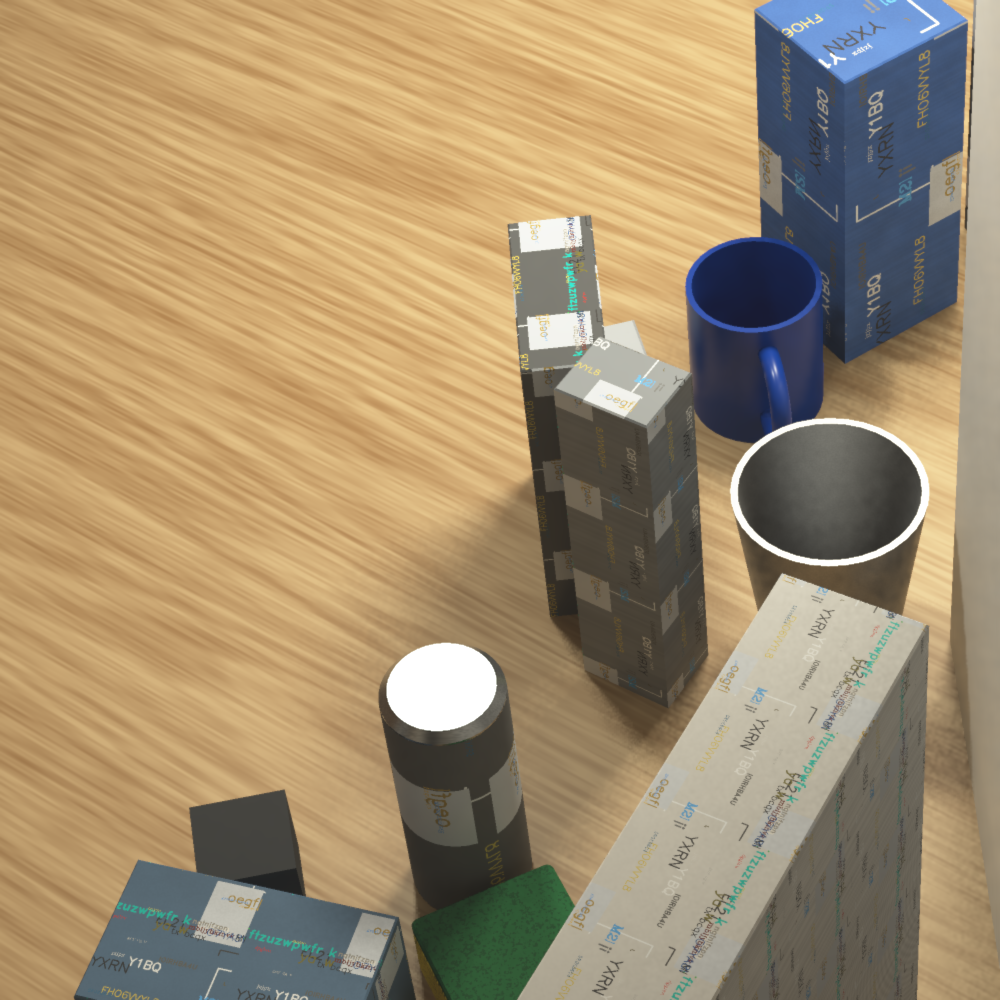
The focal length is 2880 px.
Input: How far back from the can @ (455, 770) is the mug @ (755, 362) along the optical axis? Roughly is fine.
Output: 0.2 m.
Input: How far back from the box @ (864, 155) is pixel (6, 8) along the optical axis? Roughly is fine.
Output: 0.4 m.
Input: How far back from pixel (77, 859) is pixel (144, 146) along the optical axis? Roughly is fine.
Output: 0.3 m.
Input: How far back from pixel (995, 209) is pixel (792, 565) along the optical axis? Roughly is fine.
Output: 0.2 m.
Input: Please report the distance between the lens and pixel (104, 843). Roughly is fine.
Output: 1.3 m.
Input: Quick one: depth of pixel (794, 326)? Roughly is fine.
Output: 1.4 m.
Input: Judging from the image, how far is the mug @ (755, 362) from the can @ (455, 770)? Roughly is fine.
Output: 0.3 m.
